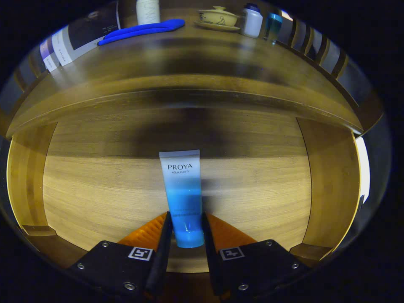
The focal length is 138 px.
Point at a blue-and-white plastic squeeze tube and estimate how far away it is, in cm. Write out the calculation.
Location: (182, 193)
Opposite edges: (167, 200), (202, 198)
Span in pixels = √((202 − 167)² + (200 − 198)²) = 35 px
Actual span ≈ 3.0 cm
Distance from the camera = focal length × actual span ÷ span in pixels = 138 × 3.0 ÷ 35 = 11.8 cm
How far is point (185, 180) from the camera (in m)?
0.11
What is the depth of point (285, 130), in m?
0.18
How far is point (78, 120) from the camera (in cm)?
19.0
